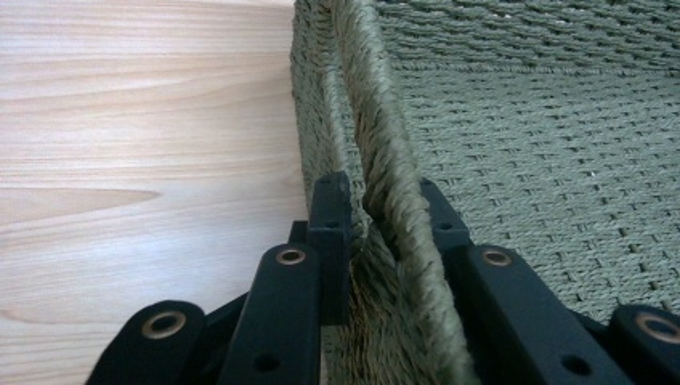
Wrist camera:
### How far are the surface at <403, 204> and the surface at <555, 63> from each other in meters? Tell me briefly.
0.265 metres or so.

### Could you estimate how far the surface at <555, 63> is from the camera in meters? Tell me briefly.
0.267 metres or so.

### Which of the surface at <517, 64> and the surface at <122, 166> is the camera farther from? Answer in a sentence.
The surface at <517, 64> is further away.

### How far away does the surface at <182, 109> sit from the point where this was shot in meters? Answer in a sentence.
The camera is 0.206 metres from the surface at <182, 109>.

